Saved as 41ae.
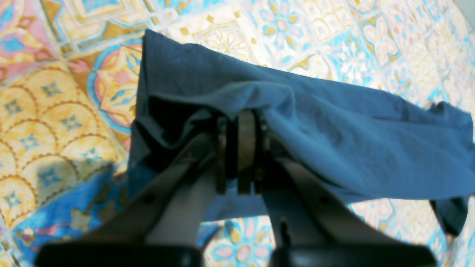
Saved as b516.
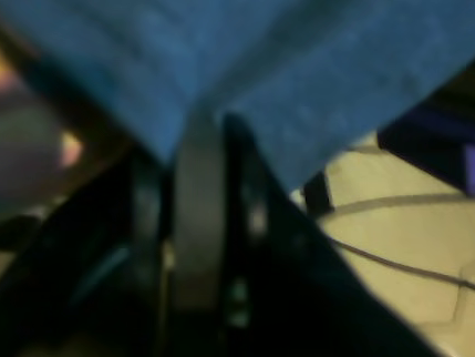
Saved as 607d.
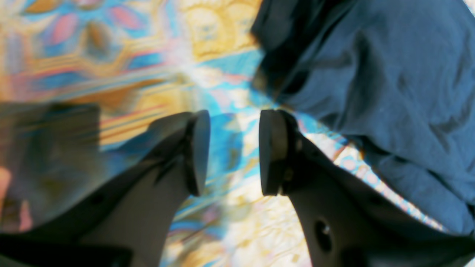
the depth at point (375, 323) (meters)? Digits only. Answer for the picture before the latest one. 0.073
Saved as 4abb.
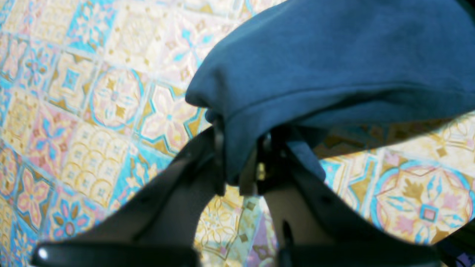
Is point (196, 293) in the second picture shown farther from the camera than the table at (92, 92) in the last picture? No
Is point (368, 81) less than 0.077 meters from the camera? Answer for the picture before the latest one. No
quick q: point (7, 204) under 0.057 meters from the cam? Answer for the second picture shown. No
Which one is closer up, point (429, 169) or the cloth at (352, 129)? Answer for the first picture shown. cloth at (352, 129)
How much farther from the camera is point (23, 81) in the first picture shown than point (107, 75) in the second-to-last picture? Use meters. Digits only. 0.036
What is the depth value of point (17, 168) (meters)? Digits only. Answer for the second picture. 0.124
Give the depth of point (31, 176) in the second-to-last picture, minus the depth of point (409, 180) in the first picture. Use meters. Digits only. -0.177
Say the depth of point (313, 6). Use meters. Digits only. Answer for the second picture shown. 0.132
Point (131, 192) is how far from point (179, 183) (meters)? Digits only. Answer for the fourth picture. 0.209
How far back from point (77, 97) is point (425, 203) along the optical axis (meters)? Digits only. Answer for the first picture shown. 0.158
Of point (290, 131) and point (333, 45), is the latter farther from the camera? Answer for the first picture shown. Yes
